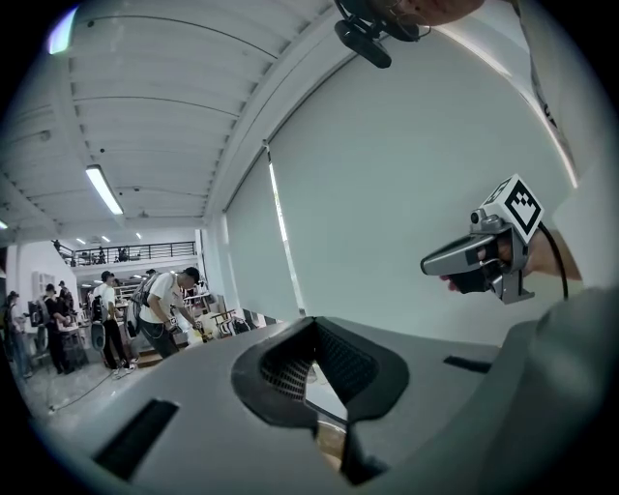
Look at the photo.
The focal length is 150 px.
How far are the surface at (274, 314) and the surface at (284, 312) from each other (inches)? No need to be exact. ~9 in
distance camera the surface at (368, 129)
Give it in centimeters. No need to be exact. ~67 cm
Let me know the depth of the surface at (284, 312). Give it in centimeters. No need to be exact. ~135 cm
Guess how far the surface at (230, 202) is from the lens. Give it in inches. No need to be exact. ~92 in
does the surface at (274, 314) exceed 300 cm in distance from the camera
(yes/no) no
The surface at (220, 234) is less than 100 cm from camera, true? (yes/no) no
